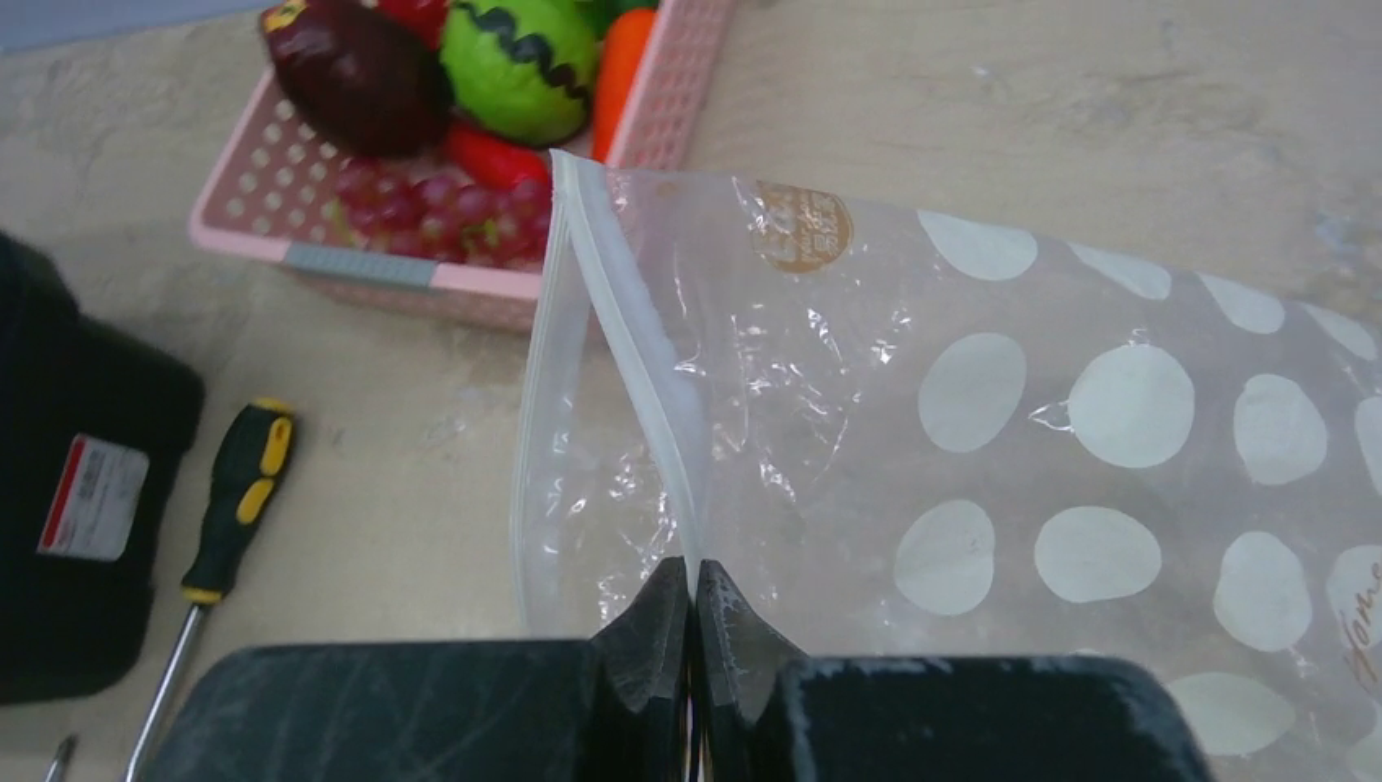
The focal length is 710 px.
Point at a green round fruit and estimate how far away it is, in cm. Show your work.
Pixel: (520, 57)
Edge pixels: (447, 73), (595, 73)
Apparent span = 595 − 447 = 148 px
Physical span ≈ 7.3 cm
Distance from the camera = focal length × physical span ÷ apparent span = 710 × 7.3 ÷ 148 = 35.0 cm
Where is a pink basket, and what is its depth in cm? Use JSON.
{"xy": [266, 202], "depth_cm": 36.3}
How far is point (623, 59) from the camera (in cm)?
35.9
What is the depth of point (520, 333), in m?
0.37
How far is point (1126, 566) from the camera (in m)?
0.18
